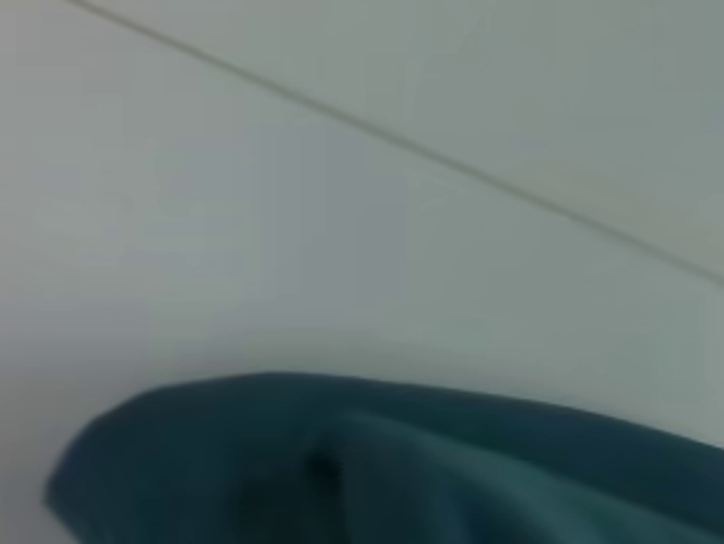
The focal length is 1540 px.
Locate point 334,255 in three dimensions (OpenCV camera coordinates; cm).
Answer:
(-0.6, -0.3, 32.3)

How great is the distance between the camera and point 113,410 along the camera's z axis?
27.4 centimetres

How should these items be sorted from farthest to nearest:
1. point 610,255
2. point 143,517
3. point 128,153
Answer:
1. point 610,255
2. point 128,153
3. point 143,517

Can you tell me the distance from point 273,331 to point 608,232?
10.6 centimetres

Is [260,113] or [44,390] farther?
[260,113]

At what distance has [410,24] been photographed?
378 mm

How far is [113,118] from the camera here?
31.3cm

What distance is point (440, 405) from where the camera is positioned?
0.313 m

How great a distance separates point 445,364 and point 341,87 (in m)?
0.072

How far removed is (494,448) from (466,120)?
0.091 m

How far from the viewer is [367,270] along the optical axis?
32.6 cm

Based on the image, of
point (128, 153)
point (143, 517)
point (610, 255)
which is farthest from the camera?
point (610, 255)

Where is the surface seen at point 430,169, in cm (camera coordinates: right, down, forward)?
(1.6, -2.4, 35.3)

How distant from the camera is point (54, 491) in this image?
0.260 metres

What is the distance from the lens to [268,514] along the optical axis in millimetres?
277

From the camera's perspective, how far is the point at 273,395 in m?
0.292

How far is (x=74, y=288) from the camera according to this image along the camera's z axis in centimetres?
28.6

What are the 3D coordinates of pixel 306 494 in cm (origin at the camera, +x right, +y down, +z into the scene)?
(-1.0, 4.1, 28.2)

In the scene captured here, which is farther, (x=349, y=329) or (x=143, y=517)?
(x=349, y=329)

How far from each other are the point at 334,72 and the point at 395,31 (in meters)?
0.027

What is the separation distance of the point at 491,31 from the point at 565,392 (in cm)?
10.5
